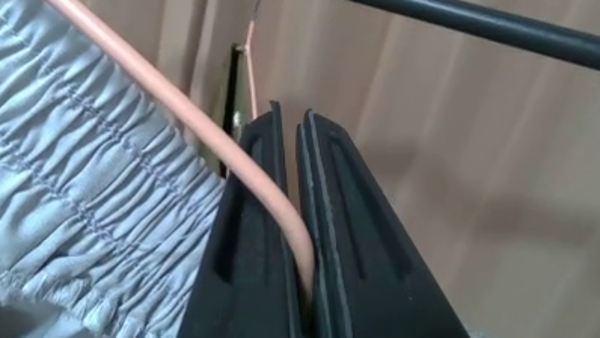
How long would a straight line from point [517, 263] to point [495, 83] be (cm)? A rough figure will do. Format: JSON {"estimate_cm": 27}
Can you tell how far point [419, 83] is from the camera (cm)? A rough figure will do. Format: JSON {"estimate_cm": 64}
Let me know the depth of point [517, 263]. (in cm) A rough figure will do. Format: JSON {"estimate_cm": 72}
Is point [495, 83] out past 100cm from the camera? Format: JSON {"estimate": false}
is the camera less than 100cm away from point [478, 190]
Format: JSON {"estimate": true}
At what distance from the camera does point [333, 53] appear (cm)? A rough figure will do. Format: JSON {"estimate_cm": 66}
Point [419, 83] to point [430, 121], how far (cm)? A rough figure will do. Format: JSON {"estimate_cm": 5}
